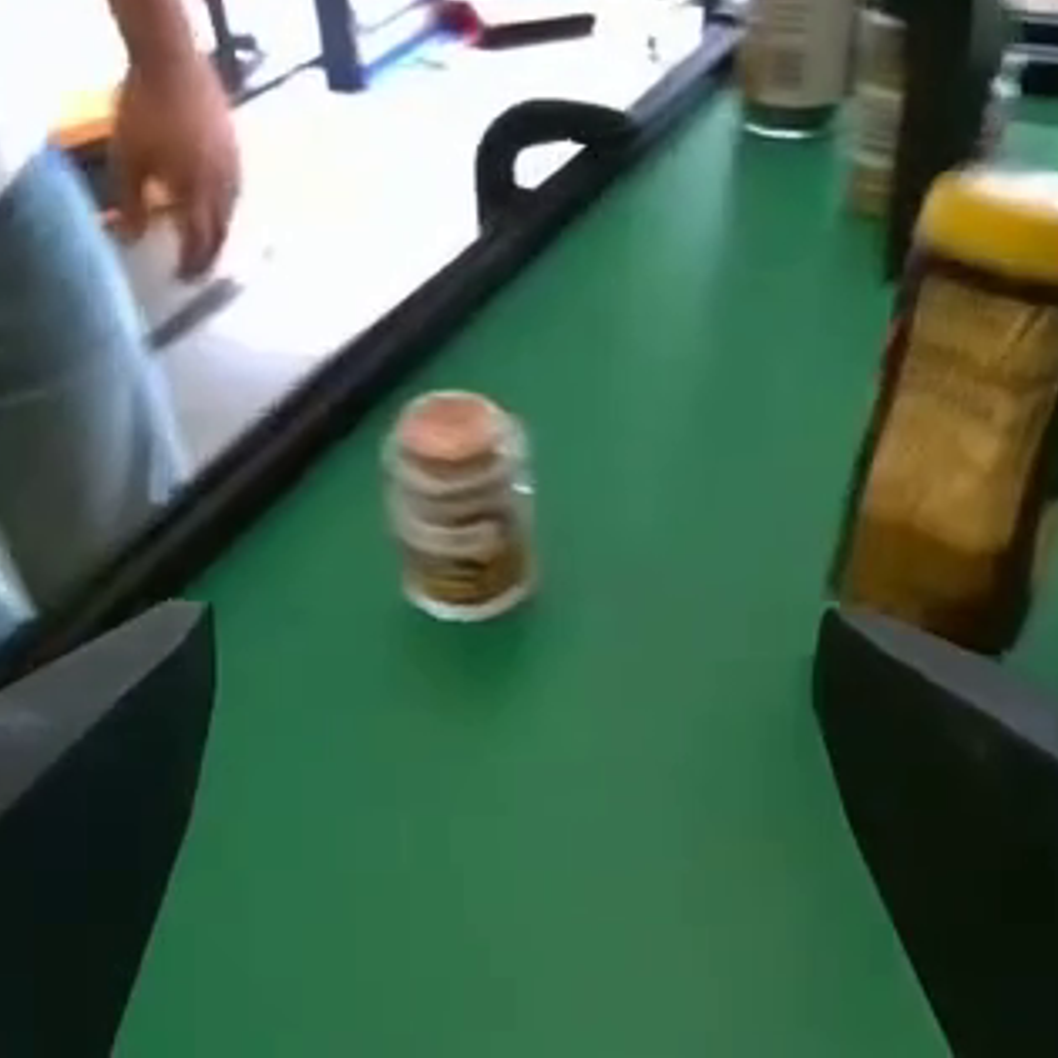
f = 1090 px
If the image is cropped to the columns between its left edge and the yellow-lidded spice jar at 1039,246's center, is the small tan-lidded jar at 458,451's center inside the crop?
Yes.

Would a coin placed midway between the small tan-lidded jar at 458,451 and the yellow-lidded spice jar at 1039,246 be on the left of the yellow-lidded spice jar at 1039,246 in the photo?
Yes.

